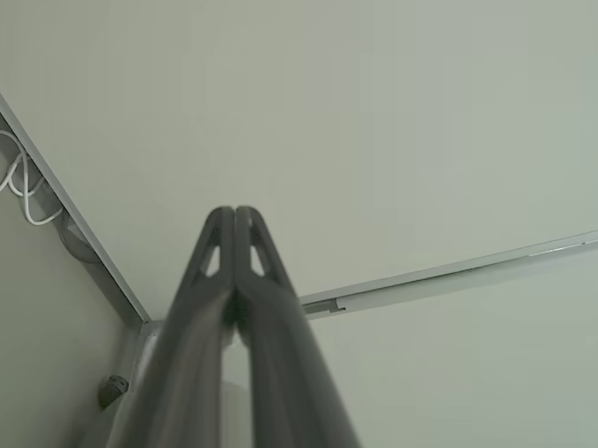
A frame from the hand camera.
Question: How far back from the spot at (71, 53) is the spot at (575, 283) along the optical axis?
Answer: about 341 mm

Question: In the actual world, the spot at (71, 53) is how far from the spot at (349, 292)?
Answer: about 703 mm

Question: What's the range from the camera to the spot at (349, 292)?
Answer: about 956 mm

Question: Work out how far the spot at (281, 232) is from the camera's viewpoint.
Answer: about 834 mm

